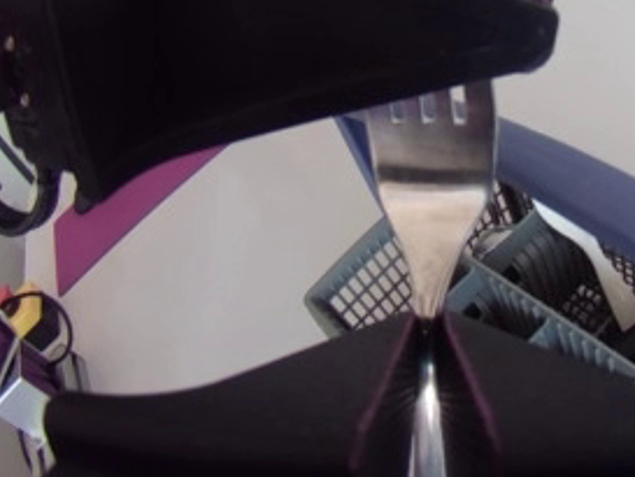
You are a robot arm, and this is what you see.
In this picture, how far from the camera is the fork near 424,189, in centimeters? ~10 cm
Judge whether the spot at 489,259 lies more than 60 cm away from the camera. no
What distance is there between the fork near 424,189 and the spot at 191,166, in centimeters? ~67 cm
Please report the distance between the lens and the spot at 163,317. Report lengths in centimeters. ~55 cm
